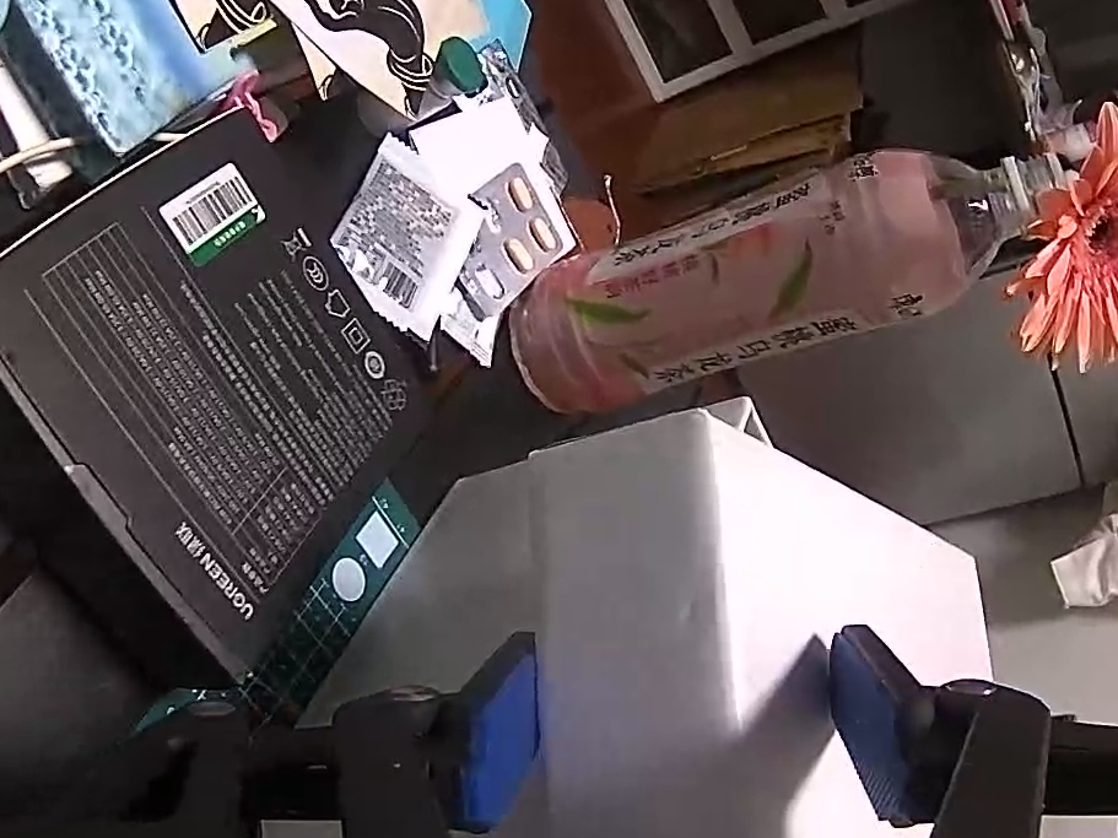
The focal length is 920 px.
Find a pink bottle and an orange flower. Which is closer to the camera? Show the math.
Pink bottle: at (760, 293), depth ≈ 32.1 cm
Orange flower: at (1116, 244), depth ≈ 28.7 cm
Comparison: 28.7 < 32.1
Closer: orange flower
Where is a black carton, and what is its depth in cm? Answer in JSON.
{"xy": [182, 344], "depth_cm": 17.4}
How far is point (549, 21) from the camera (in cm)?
153.5
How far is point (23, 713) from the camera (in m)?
0.156
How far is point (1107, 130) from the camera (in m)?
0.245
